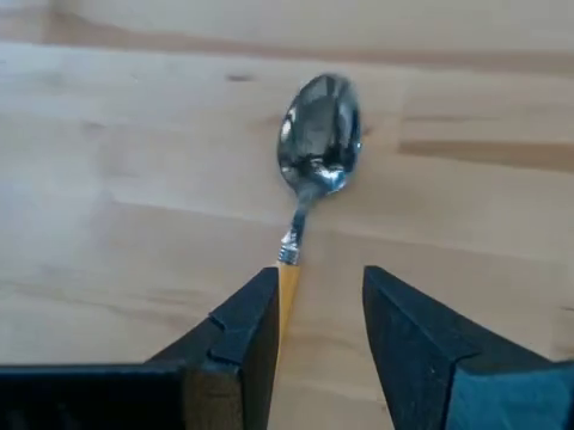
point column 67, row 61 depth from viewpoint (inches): 9.3
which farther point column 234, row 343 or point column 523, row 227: point column 523, row 227
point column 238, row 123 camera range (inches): 8.7
